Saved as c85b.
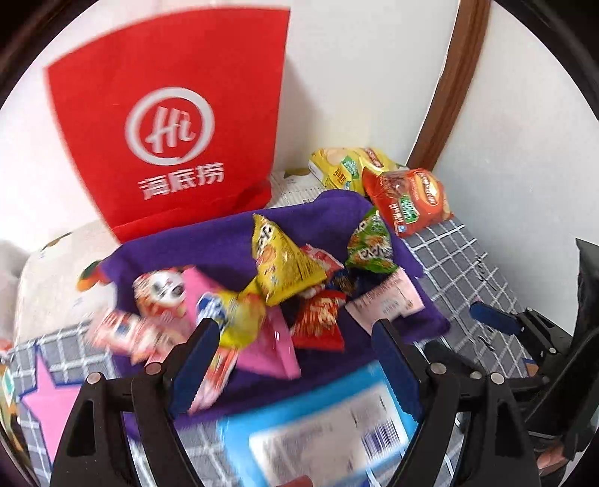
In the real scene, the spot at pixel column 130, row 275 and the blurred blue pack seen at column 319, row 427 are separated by 24.2 cm, point to point.
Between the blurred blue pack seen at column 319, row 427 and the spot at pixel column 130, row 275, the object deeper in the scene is the spot at pixel column 130, row 275.
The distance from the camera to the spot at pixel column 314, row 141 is 39.4 cm.
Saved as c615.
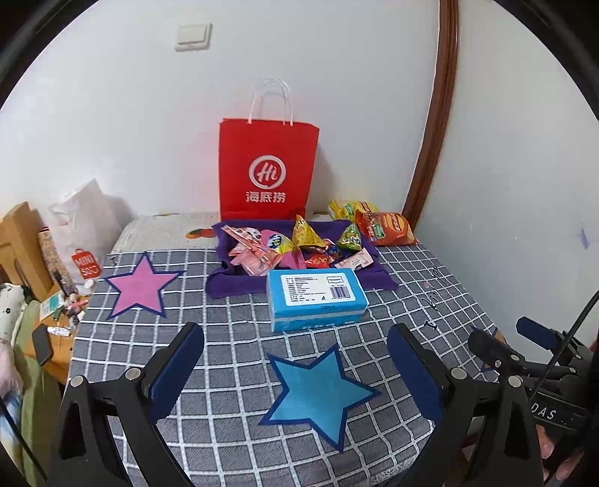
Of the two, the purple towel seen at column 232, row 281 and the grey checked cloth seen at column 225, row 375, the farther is the purple towel.
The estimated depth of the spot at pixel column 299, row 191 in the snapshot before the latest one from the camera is 37.1 cm.
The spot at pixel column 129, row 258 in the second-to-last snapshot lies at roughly 21.9 cm from the camera.
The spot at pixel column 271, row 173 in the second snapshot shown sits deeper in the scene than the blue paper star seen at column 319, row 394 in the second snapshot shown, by 22.9 cm.
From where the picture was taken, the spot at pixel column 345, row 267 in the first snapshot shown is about 26.8 cm away.
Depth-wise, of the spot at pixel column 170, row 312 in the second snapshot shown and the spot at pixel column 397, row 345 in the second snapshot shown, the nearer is the spot at pixel column 397, row 345 in the second snapshot shown.
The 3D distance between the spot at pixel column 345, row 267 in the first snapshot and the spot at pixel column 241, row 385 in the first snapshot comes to 17.3 cm.
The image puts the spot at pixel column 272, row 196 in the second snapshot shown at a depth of 55.0 cm.
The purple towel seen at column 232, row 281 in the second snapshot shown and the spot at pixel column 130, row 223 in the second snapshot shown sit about 42.6 cm from each other.
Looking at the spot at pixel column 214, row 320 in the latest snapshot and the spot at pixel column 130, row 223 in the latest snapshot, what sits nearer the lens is the spot at pixel column 214, row 320 in the latest snapshot.
